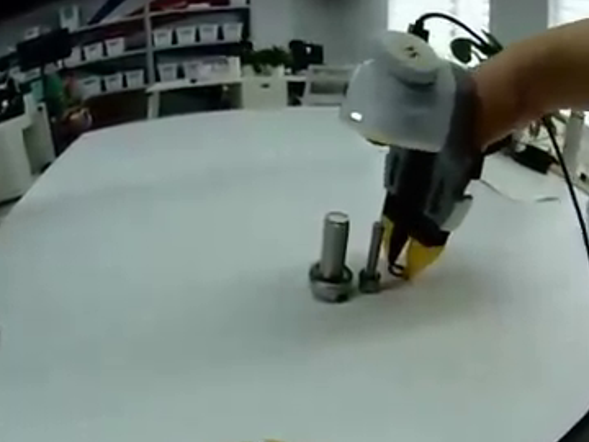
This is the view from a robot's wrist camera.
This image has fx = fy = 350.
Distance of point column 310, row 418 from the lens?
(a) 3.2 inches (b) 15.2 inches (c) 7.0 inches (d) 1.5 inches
c
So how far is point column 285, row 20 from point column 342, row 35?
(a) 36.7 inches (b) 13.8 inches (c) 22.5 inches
a
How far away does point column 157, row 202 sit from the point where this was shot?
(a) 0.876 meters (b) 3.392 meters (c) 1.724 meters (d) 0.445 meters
d
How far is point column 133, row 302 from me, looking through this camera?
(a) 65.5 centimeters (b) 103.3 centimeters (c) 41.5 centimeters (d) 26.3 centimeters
d
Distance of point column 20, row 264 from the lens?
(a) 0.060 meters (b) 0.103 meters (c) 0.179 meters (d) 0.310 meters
d
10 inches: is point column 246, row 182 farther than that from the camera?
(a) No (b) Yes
b
